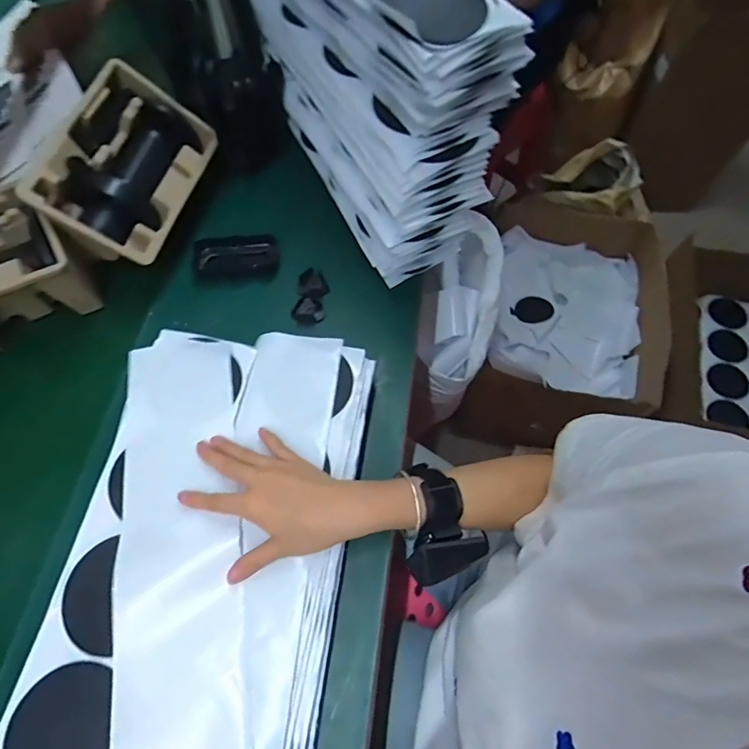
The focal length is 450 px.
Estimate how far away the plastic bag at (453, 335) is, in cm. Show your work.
Endpoints: (472, 211), (449, 418)
Physical size: about 40.8 cm
Size in pixels = sqrt((472 - 449)^2 + (418 - 211)^2) = 208 px
Depth = focal length * physical size / size in pixels = 450 * 40.8 / 208 = 88.3 cm
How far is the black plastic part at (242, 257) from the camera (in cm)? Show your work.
Endpoints: (193, 260), (280, 256)
Physical size: about 11.7 cm
Size in pixels = sqrt((280 - 193)^2 + (260 - 256)^2) = 87 px
Depth = focal length * physical size / size in pixels = 450 * 11.7 / 87 = 60.5 cm
